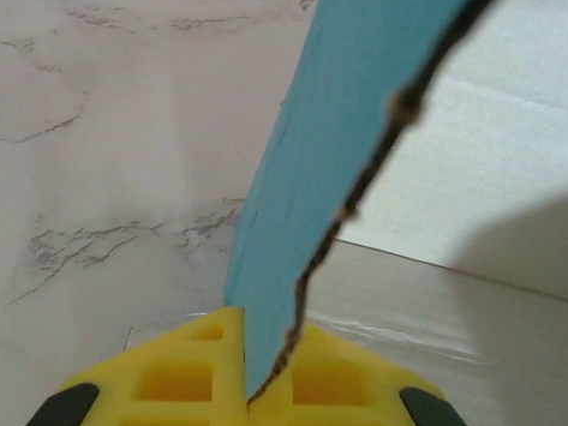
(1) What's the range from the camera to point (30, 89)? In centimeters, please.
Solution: ~13.2 cm
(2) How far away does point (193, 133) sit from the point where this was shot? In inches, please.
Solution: ~5.6 in
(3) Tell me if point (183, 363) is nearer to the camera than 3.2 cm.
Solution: no
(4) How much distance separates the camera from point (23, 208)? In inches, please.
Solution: ~4.5 in
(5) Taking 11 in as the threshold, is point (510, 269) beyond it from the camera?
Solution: no
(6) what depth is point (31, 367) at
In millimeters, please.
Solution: ~99 mm
